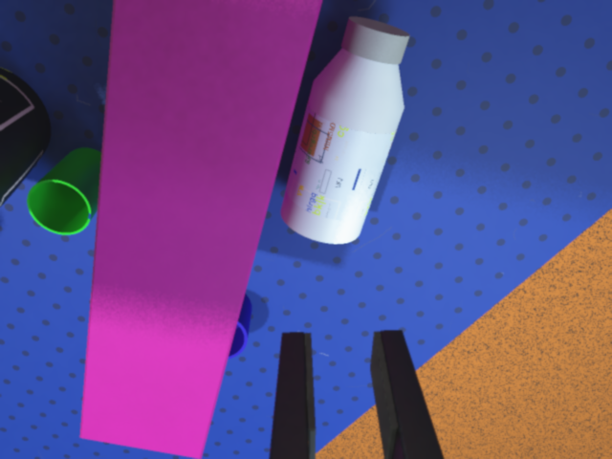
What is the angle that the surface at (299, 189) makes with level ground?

Around 50°.

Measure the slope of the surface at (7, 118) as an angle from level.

Around 87°.

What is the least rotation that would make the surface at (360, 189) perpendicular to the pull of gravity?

Around 30°.

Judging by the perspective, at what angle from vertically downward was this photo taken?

Around 31°.

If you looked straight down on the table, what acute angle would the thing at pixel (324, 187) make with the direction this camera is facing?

Around 13°.

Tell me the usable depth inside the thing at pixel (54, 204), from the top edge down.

Around 4.0 cm.

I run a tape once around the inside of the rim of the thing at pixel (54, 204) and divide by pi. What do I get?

Around 3.1 cm.

